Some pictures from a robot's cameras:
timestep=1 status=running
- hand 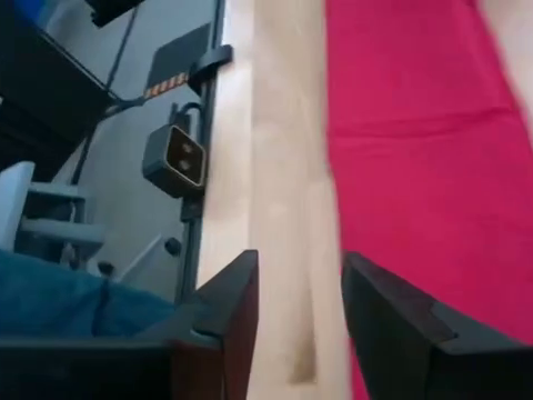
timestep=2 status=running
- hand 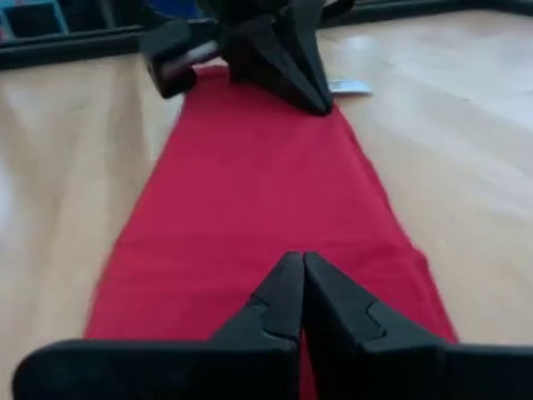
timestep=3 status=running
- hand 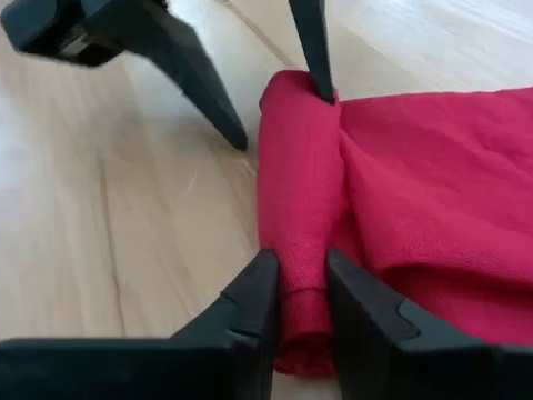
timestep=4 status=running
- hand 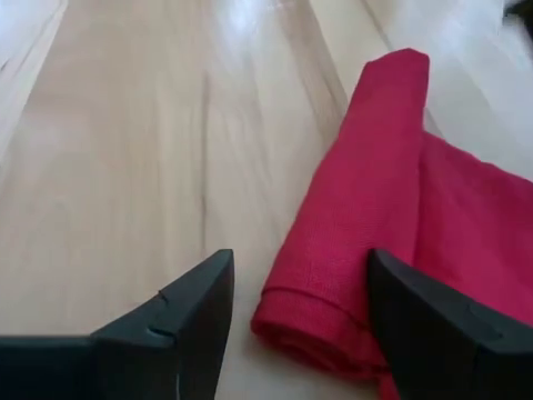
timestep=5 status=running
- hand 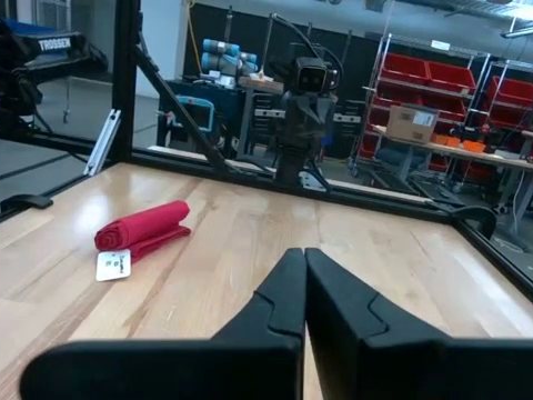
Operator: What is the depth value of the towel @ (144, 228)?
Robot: It's roughly 425 mm from the lens.
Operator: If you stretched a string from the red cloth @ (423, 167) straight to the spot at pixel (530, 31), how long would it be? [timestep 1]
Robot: Around 116 mm.
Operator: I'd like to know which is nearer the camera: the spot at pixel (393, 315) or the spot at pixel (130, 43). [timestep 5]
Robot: The spot at pixel (393, 315) is nearer the lens.
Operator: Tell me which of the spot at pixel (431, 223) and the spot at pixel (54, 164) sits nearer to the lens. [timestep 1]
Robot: Looks like the spot at pixel (431, 223).
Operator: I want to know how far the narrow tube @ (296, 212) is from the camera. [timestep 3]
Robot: Close to 113 mm.
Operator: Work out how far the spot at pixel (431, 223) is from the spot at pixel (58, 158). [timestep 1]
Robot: roughly 2319 mm
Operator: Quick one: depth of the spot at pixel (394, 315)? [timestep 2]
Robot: 67 mm.
